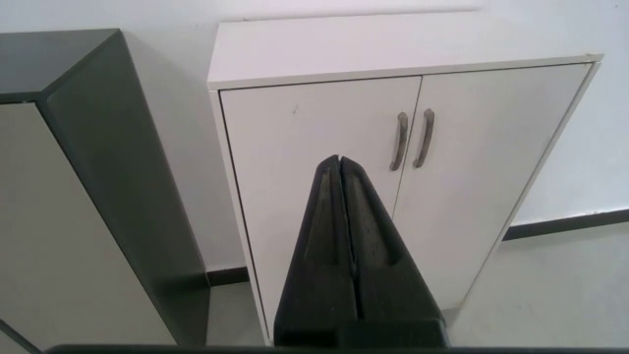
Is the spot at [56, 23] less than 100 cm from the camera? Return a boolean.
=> true
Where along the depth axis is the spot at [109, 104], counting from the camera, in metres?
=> 0.530
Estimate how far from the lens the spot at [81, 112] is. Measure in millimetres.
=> 448
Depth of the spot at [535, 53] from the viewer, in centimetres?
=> 50.6
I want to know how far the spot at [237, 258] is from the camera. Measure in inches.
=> 41.1
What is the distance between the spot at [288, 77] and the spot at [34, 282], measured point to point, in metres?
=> 0.563
